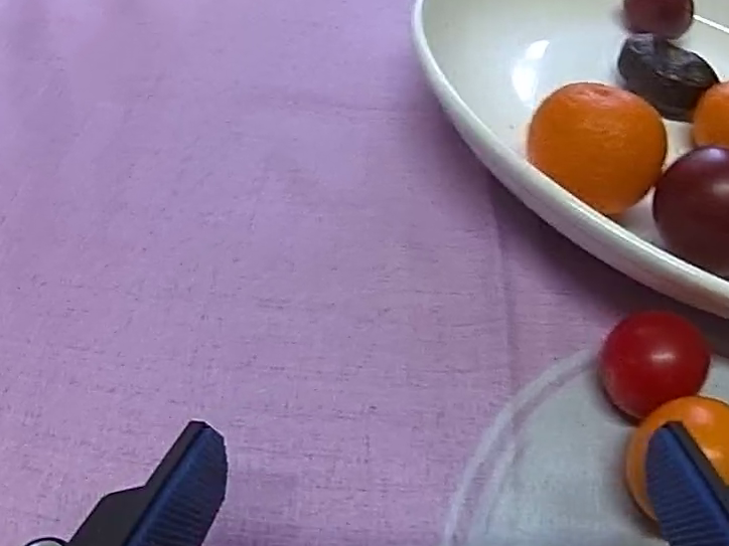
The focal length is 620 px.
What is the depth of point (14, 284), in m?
0.16
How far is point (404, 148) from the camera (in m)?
0.22
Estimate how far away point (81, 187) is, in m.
0.19
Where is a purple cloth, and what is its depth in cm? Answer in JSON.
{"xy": [138, 177], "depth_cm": 19.7}
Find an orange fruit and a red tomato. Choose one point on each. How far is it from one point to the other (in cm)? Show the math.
Orange fruit: pixel (596, 141), depth ≈ 17.8 cm
Red tomato: pixel (652, 359), depth ≈ 15.2 cm
Gap in the image plane ≈ 6.2 cm
Depth gap = 17.8 − 15.2 = 2.6 cm
Straight-line distance = √(gap in the image plane² + depth gap²) = √(6.2² + 2.6²) = 6.7 cm
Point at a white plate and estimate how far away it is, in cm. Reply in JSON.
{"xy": [519, 23], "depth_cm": 27.8}
